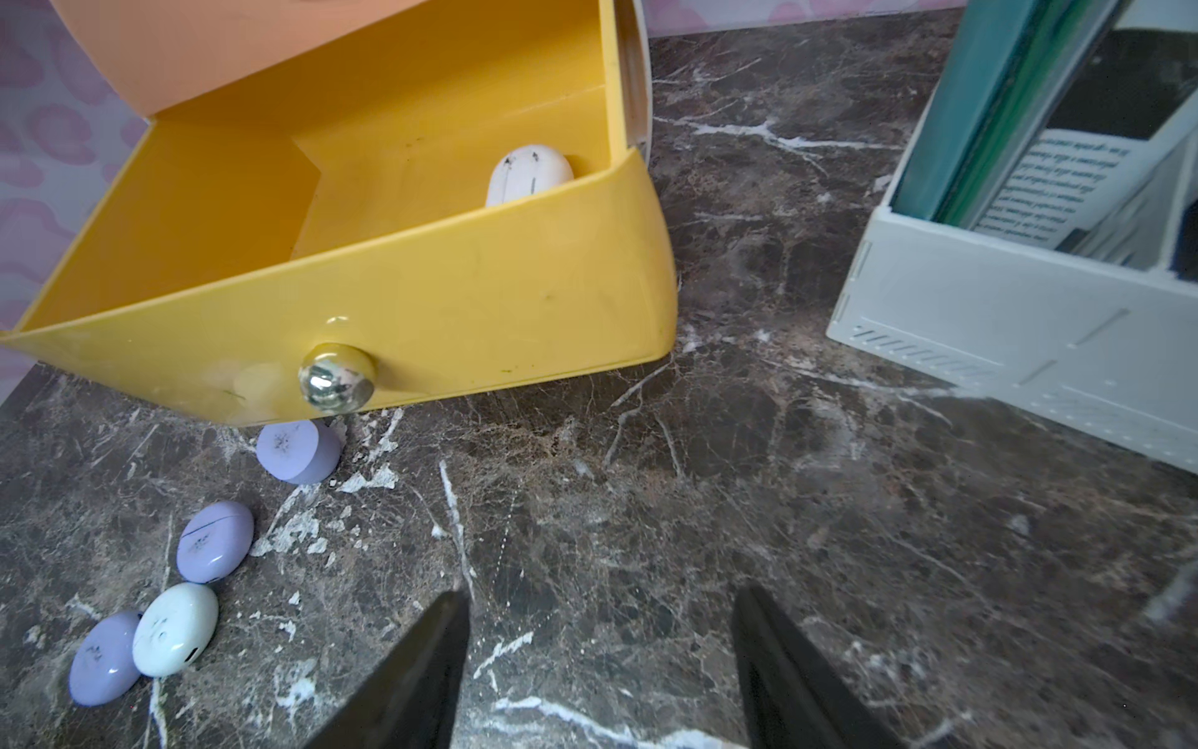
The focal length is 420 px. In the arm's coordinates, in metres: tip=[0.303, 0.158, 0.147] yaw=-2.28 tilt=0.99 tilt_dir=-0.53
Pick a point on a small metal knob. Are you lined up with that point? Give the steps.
Small metal knob: pixel (334, 370)
Going straight down, the gripper lands at: (667, 621)
Error right in the picture ≈ -0.086 m
Error up in the picture ≈ 0.065 m
Picture right, in the arm's axes = (cos(yaw), sin(yaw)) = (cos(-2.28), sin(-2.28)) = (-0.651, -0.759)
Picture up, in the arm's axes = (-sin(yaw), cos(yaw)) = (0.759, -0.651)
Move = error right × picture right + error up × picture up = -0.086 × (-0.651, -0.759) + 0.065 × (0.759, -0.651) = (0.105, 0.023) m
New position = tip + move = (0.303, 0.158) + (0.105, 0.023) = (0.408, 0.181) m
Distance to move = √(0.105² + 0.023²) = 0.107 m
Lined up (within 0.02 m)? 0.107 ≥ 0.02, so no
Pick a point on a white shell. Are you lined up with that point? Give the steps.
White shell: pixel (176, 625)
Going straight down, the gripper lands at: (667, 621)
Error right in the picture ≈ -0.303 m
Error up in the picture ≈ -0.006 m
Picture right, in the arm's axes = (cos(yaw), sin(yaw)) = (cos(-2.28), sin(-2.28)) = (-0.651, -0.759)
Picture up, in the arm's axes = (-sin(yaw), cos(yaw)) = (0.759, -0.651)
Move = error right × picture right + error up × picture up = -0.303 × (-0.651, -0.759) + (-0.006) × (0.759, -0.651) = (0.193, 0.234) m
New position = tip + move = (0.303, 0.158) + (0.193, 0.234) = (0.496, 0.392) m
Distance to move = √(0.193² + 0.234²) = 0.303 m
Lined up (within 0.02 m)? 0.303 ≥ 0.02, so no
